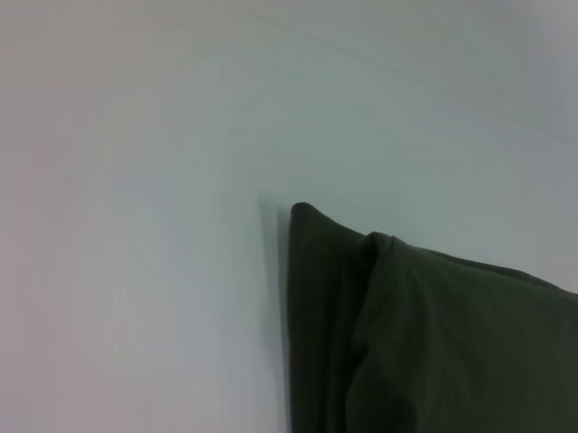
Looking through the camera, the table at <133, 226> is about 8.4 inches away.
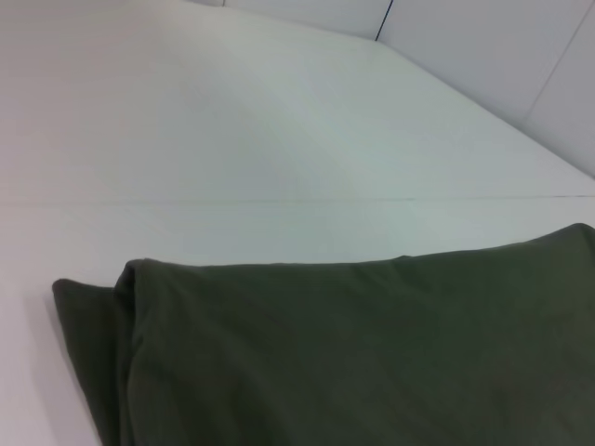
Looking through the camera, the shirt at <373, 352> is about 13.2 inches away.
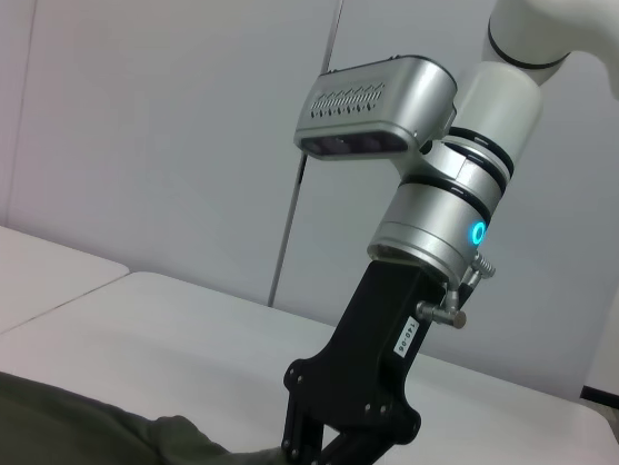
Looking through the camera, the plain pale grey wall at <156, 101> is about 31.7 inches away.
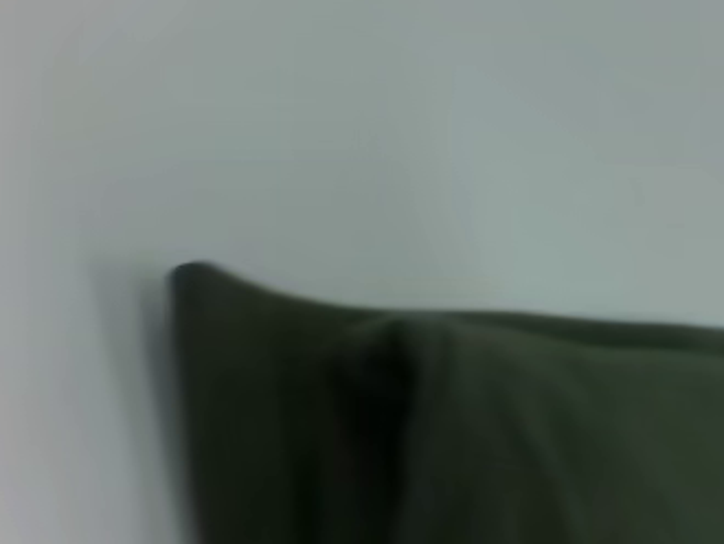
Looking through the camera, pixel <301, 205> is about 11.1 inches away.
